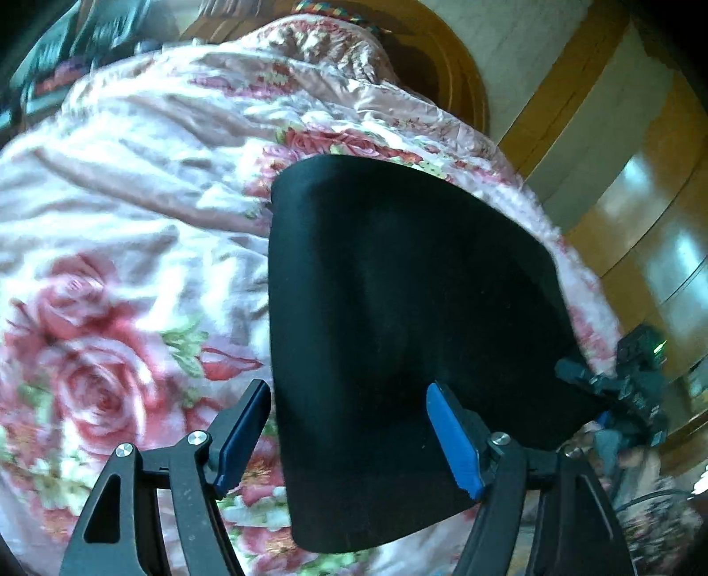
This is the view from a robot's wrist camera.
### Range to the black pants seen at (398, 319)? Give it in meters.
That's 0.140 m.

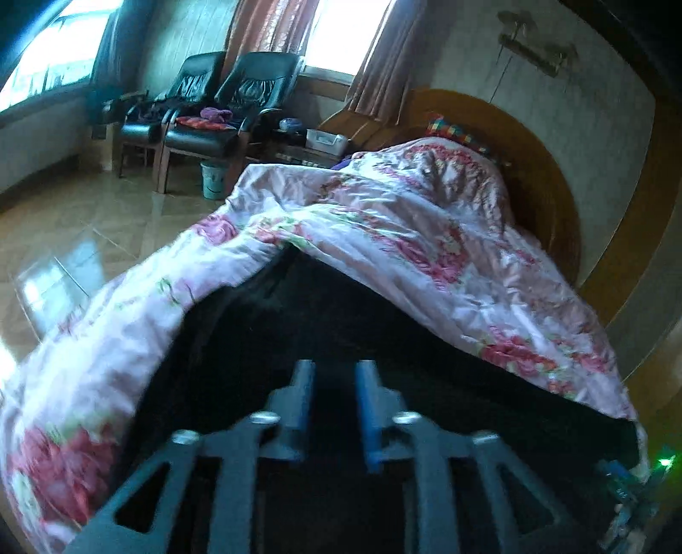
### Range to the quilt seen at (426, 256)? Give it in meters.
That's 0.456 m.

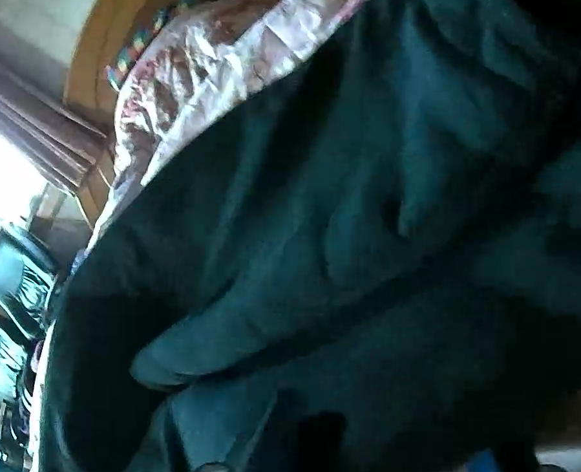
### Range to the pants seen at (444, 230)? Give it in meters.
That's 0.111 m.

